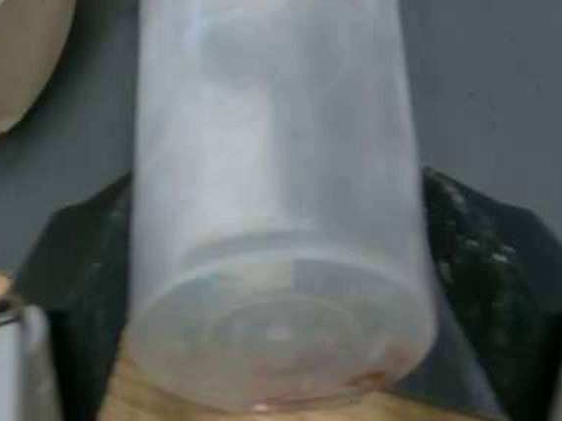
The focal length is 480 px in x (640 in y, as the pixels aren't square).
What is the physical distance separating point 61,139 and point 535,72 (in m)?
0.17

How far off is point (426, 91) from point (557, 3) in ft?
0.23

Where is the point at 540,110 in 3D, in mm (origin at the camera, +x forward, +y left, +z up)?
(170, -88, 26)

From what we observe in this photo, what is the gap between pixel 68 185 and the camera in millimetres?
158

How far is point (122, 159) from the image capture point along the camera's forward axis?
0.539 feet

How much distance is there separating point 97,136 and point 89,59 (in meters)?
0.04

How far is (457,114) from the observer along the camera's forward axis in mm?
170

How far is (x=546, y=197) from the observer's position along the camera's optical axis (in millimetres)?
152

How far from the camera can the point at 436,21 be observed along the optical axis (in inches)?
7.79

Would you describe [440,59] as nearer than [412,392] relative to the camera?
No

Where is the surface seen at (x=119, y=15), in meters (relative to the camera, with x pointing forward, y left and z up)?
(0.208, 0.073, 0.066)

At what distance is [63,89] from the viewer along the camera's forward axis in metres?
0.18

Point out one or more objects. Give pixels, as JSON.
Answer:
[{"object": "frosted clear cup", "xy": [272, 117]}]

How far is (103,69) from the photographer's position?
0.19 m

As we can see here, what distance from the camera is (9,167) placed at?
16.2 cm

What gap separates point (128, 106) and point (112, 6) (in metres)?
0.06
